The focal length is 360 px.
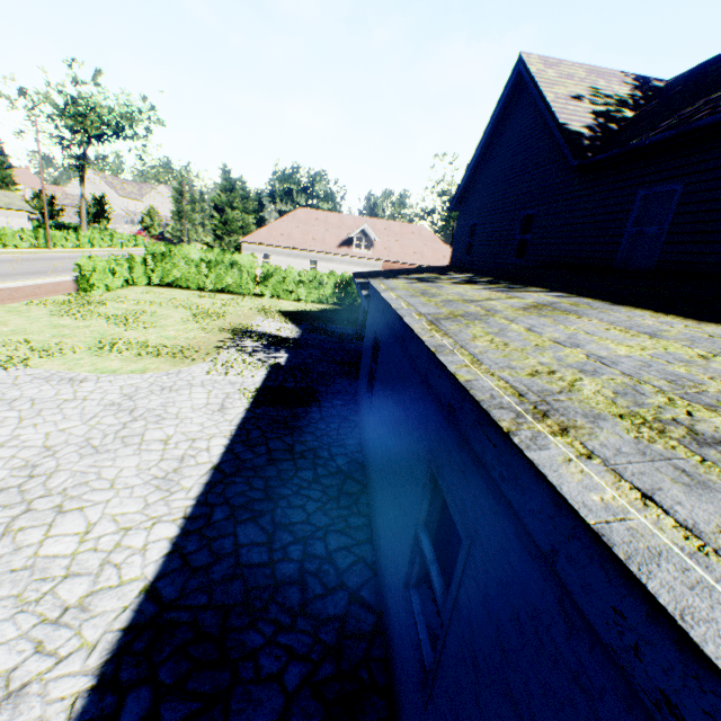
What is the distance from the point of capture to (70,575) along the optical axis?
435 centimetres

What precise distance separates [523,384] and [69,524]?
20.4 ft

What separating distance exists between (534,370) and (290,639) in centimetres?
392

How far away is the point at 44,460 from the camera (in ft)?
20.6

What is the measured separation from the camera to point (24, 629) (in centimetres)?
373

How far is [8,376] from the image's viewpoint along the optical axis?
9.09m

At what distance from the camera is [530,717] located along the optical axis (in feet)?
5.00

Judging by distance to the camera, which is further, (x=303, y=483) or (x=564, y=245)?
(x=564, y=245)

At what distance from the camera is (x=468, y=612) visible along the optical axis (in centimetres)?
218

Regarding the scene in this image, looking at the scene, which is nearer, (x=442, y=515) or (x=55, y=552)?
(x=442, y=515)

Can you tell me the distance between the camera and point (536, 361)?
2549 millimetres

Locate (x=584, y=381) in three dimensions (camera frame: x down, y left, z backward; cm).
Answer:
(12, -134, -215)

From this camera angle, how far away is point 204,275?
25828mm

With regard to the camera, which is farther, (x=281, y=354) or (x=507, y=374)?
(x=281, y=354)

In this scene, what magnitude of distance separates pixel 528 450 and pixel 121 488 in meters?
6.55

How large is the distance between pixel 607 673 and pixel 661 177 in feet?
29.1

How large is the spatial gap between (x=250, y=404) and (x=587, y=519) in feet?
29.4

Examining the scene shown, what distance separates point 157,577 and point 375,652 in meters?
2.78

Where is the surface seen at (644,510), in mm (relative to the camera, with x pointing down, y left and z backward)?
(478, -904, -1146)

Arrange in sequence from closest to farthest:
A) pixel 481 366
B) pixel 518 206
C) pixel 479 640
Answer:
pixel 479 640 → pixel 481 366 → pixel 518 206

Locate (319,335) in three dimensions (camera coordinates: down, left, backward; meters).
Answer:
(-1.23, 1.99, -17.47)

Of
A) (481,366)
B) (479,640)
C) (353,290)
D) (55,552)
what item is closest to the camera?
(479,640)

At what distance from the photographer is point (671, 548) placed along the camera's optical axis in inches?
39.7
